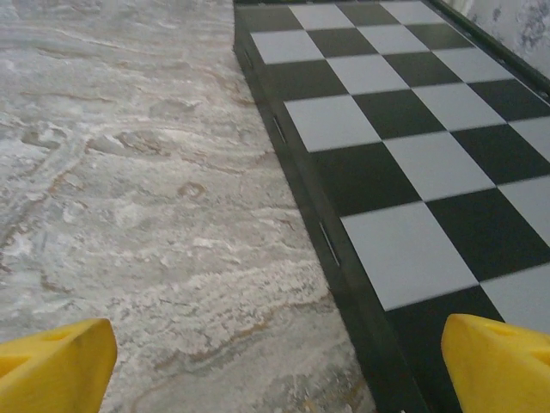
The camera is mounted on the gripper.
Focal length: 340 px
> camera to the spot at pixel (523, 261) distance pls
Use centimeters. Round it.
13
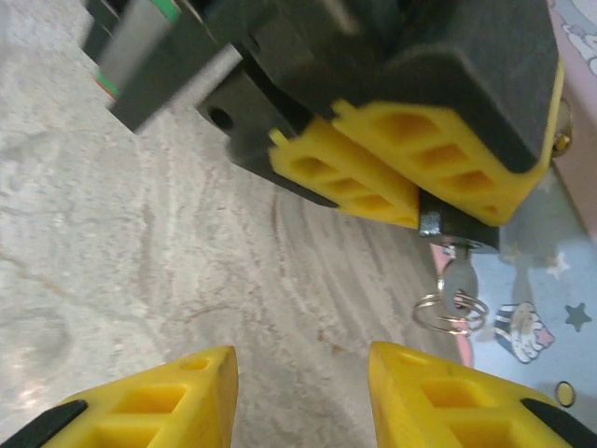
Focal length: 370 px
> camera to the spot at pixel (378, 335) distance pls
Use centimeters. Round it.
15
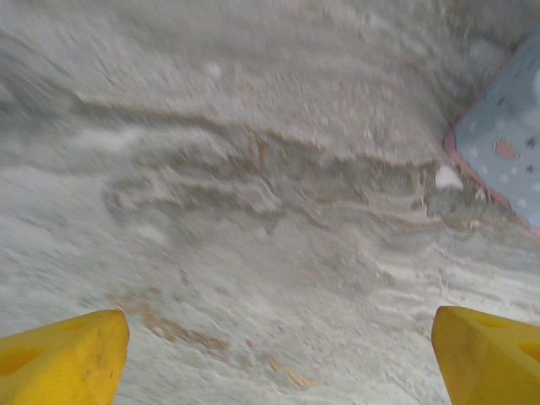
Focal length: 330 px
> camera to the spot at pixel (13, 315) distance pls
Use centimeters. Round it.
17
